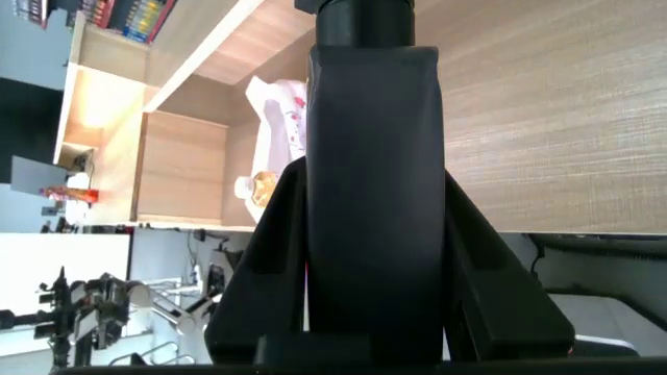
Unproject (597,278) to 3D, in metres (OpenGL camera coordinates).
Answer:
(0.729, -0.253, -0.912)

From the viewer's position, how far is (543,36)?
420 mm

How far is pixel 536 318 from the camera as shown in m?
0.070

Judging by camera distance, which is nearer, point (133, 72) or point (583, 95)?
point (583, 95)

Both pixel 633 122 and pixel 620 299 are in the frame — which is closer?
pixel 633 122

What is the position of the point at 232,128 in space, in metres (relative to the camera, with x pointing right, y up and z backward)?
(-0.328, 0.194, -1.156)

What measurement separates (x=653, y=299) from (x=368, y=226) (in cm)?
110.6

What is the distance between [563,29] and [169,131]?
101.5 cm

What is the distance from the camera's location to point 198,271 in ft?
9.854

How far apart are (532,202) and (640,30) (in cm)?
20.4

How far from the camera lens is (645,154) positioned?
330 millimetres

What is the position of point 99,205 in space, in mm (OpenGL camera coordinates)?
(-968, -84, -1429)

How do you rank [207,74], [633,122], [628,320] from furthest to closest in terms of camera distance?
[207,74]
[628,320]
[633,122]

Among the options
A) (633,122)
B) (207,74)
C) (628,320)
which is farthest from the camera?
(207,74)

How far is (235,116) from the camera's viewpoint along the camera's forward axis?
1155 mm

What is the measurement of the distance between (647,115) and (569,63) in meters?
0.102

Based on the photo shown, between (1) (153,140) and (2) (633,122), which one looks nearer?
(2) (633,122)

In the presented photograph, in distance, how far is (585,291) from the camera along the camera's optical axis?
0.930 metres

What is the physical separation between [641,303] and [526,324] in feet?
3.601

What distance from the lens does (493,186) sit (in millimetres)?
445

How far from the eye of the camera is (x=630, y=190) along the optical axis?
0.336m

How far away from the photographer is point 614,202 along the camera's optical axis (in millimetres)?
345

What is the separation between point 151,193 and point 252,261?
42.13 inches
